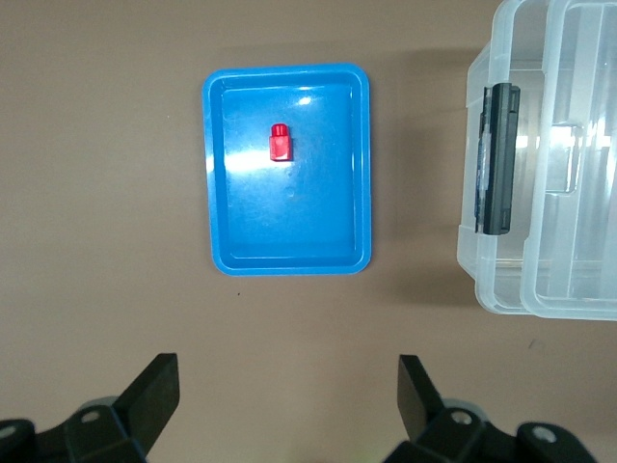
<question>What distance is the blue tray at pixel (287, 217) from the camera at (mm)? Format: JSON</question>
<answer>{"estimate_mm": 641}</answer>
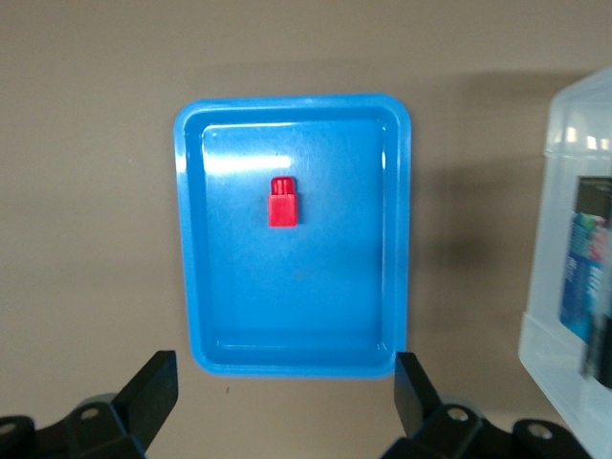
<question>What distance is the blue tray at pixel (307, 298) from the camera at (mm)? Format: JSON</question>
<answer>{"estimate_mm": 472}</answer>
